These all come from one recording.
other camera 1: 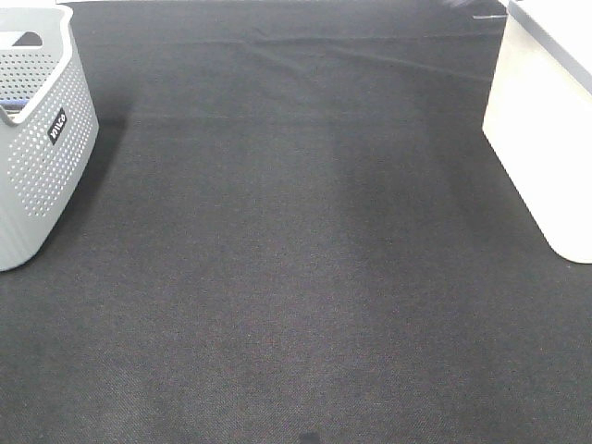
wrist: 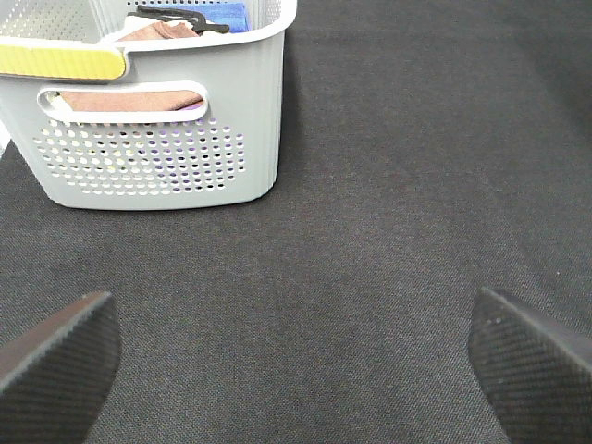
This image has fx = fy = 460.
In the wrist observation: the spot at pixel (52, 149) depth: 36.3 centimetres
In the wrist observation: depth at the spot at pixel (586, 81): 58.8 centimetres
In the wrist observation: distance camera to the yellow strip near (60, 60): 29.0 centimetres
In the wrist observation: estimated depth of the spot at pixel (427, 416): 32.8 centimetres
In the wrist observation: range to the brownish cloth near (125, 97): 34.3 centimetres
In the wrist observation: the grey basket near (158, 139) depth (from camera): 35.7 centimetres
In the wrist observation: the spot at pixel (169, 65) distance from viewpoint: 30.2 centimetres
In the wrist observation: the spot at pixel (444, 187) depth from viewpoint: 46.7 centimetres
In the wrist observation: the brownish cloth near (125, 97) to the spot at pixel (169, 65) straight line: 6.0 centimetres
